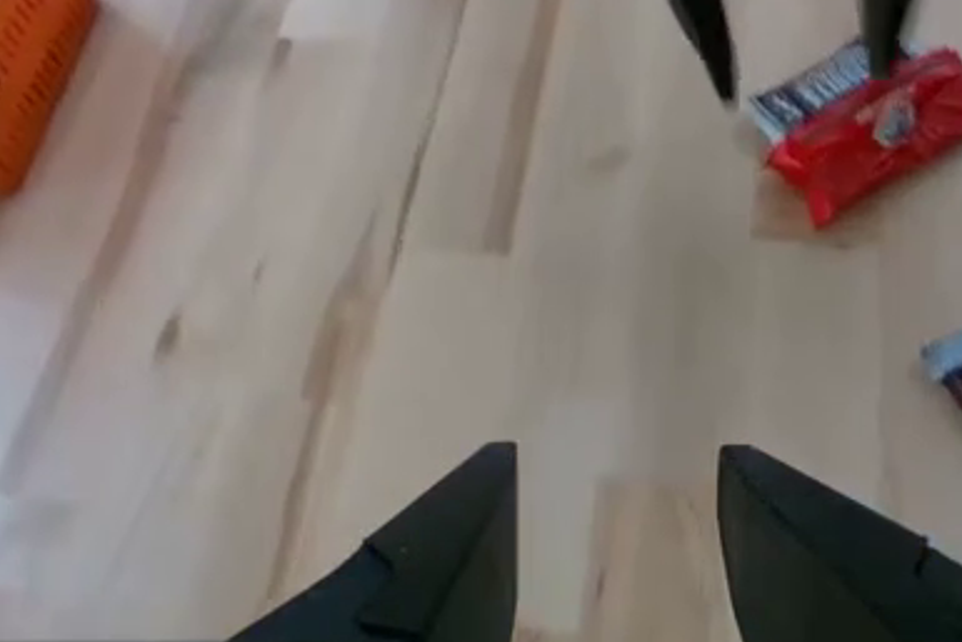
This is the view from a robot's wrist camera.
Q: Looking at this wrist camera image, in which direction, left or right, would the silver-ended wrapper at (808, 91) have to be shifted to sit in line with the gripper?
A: Left.
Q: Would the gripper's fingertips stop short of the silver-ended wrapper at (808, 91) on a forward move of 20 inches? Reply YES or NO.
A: NO.
